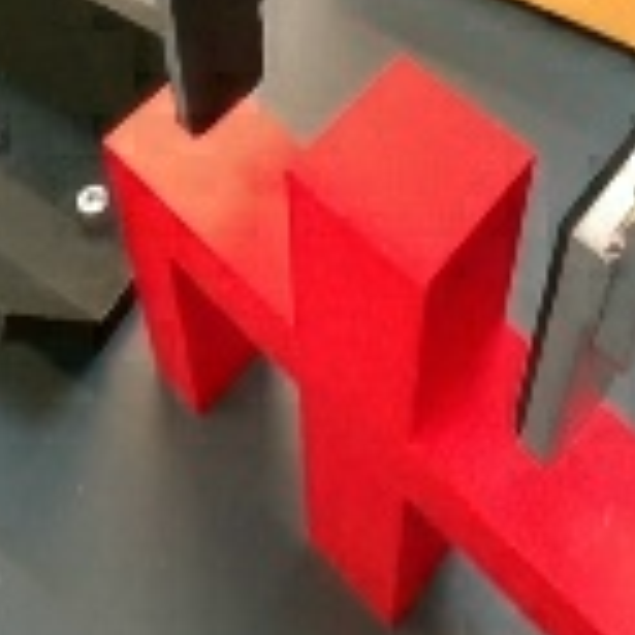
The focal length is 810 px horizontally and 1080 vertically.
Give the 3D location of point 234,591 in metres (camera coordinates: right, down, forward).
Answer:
(-0.022, 0.054, 0.208)

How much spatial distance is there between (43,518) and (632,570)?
0.155 meters

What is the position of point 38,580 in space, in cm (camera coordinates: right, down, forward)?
(-7.4, 5.3, 21.1)

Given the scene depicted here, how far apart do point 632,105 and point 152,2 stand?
0.610ft

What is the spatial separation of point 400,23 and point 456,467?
20.1 centimetres

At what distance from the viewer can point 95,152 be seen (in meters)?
0.279

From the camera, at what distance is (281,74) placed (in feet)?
1.001

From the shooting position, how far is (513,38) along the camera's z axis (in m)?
0.311

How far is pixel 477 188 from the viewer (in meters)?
0.134

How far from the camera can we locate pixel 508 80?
0.300m

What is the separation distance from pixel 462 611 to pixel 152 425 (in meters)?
0.096

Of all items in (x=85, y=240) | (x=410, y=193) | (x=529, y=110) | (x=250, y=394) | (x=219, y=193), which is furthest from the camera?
(x=529, y=110)

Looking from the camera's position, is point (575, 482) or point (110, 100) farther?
point (110, 100)

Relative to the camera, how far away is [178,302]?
0.207m

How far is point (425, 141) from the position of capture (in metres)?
0.139

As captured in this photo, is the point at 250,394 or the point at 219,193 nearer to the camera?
the point at 219,193

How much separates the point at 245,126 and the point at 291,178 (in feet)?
0.192

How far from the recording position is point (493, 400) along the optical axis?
0.504ft

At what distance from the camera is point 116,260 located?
0.256m

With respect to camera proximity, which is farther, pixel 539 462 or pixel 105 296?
pixel 105 296

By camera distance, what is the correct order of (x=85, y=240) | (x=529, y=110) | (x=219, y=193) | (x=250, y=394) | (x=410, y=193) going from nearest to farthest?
1. (x=410, y=193)
2. (x=219, y=193)
3. (x=250, y=394)
4. (x=85, y=240)
5. (x=529, y=110)

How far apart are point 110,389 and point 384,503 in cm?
10.4

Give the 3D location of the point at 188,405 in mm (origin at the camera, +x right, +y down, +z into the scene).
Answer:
(-38, 19, 235)
